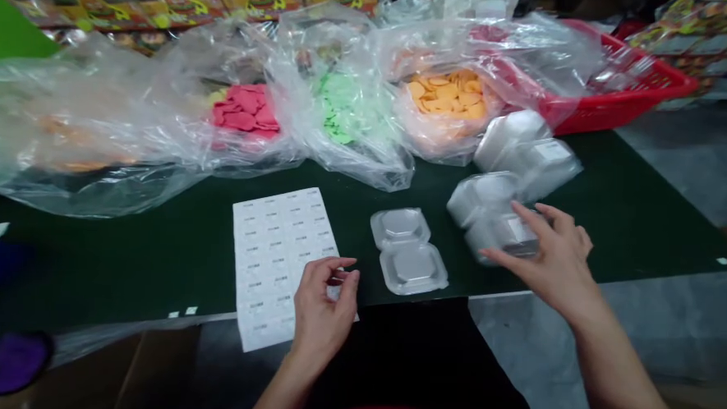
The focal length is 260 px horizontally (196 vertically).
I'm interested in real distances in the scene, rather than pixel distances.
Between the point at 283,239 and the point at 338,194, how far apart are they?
0.155 m

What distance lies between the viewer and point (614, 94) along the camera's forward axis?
440mm

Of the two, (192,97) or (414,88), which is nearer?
(192,97)

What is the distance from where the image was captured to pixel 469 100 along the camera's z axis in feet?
2.102

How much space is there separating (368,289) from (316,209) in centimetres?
21.4

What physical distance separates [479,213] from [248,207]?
42.1cm

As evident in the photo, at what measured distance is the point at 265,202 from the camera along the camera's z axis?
20.73 inches

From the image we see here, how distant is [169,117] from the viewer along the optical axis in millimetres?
540

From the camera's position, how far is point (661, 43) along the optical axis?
4.014 ft

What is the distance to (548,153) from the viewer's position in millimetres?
367

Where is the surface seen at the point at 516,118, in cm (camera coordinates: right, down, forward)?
(26.1, -19.5, 41.8)

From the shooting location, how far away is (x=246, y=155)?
20.97 inches

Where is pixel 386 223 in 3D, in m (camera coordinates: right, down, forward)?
(0.039, 0.040, 0.424)

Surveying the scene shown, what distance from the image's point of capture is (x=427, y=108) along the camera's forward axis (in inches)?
24.37

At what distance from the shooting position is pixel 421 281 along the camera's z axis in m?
0.379

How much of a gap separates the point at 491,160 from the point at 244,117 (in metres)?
0.568

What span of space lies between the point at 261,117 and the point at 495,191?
22.06 inches

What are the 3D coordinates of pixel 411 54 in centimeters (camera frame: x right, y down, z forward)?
(9.8, -40.0, 51.2)

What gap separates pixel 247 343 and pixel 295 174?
40.0 cm
